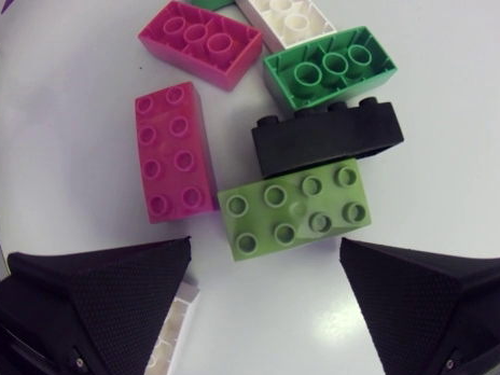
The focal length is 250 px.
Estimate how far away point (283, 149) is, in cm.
9.3
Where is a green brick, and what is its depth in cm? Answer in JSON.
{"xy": [332, 66], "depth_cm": 11.2}
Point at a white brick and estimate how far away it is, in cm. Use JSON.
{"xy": [172, 330], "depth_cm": 9.3}
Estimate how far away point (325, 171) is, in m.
0.101
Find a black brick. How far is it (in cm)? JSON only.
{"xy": [329, 137], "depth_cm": 9.4}
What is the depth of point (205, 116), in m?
0.124
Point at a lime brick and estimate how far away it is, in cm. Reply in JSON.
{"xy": [297, 211], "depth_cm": 10.1}
